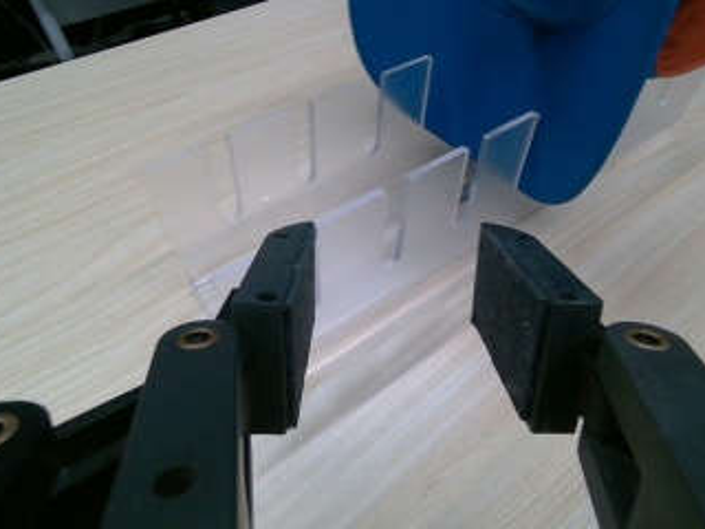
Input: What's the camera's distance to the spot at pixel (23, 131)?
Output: 32.4 cm
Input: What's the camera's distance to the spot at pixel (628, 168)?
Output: 26.9 cm
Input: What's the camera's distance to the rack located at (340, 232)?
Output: 16.2 cm
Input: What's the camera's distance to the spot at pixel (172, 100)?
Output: 34.1 cm
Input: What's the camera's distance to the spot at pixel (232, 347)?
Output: 7.3 cm
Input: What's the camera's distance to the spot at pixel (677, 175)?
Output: 26.3 cm
